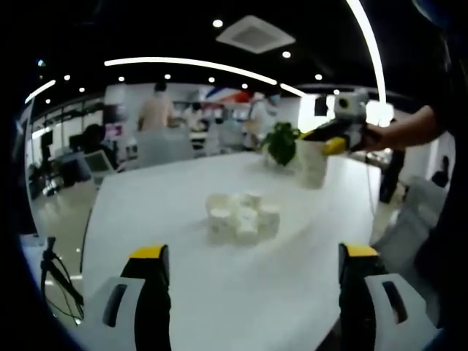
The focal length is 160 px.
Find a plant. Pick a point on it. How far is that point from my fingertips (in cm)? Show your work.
Where the fingertips would meet: at (247, 240), depth: about 12.4 cm
Plant: at (280, 140), depth: about 85.4 cm
Ahead = object depth - fingertip depth = 85.4 - 12.4 = 73.0 cm
Right of the fingertips: about 17.3 cm
Down from the fingertips: about -27.3 cm
Total distance = sqrt(ahead^2 + right^2 + down^2) = sqrt(73.0^2 + 17.3^2 + (-27.3)^2) = 79.8 cm
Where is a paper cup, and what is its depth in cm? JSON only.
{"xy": [311, 172], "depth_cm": 25.8}
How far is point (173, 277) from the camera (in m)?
0.250
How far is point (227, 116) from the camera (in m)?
4.402
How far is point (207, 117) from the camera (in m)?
4.947
